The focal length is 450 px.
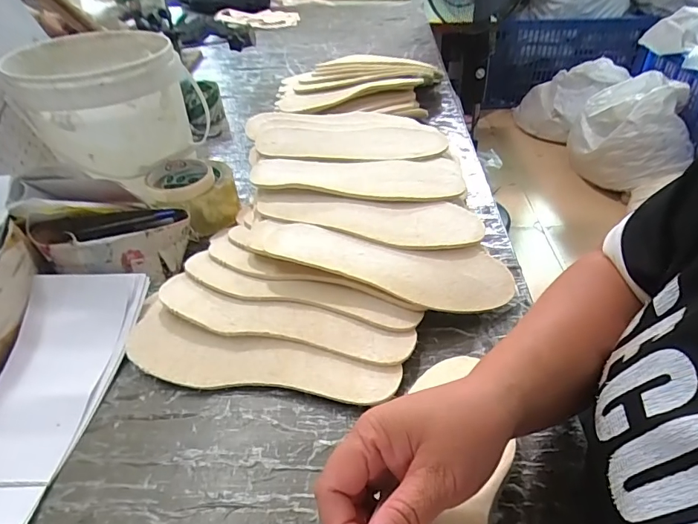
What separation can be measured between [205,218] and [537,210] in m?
1.731

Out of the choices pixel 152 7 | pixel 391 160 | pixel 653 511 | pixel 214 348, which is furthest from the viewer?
pixel 152 7

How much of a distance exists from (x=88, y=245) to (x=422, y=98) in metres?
0.669

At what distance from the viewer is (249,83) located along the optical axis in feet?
3.521

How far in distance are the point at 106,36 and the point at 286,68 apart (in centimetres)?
51.3

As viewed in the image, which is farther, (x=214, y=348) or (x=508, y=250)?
(x=508, y=250)

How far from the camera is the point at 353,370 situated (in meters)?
0.413

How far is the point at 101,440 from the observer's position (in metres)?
0.399

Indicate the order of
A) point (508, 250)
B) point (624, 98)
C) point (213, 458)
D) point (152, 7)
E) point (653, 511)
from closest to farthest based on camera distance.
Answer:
point (653, 511), point (213, 458), point (508, 250), point (152, 7), point (624, 98)

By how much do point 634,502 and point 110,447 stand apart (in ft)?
1.281

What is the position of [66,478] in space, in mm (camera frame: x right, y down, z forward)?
(-226, 175, 376)

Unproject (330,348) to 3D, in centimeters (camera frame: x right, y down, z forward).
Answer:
(-1.7, 8.3, 42.8)

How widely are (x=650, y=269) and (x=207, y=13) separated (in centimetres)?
149.0

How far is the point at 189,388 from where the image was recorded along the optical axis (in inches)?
16.95

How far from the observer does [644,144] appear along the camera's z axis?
68.80 inches

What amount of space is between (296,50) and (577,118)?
1566 millimetres

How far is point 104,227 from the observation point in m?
0.550

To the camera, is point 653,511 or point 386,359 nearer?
point 653,511

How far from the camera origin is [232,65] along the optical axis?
3.769ft

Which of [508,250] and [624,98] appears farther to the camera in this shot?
[624,98]

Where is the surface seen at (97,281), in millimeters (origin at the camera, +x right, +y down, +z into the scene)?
(-267, 21, 496)

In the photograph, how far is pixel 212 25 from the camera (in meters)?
1.322

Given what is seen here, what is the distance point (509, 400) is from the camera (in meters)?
0.250
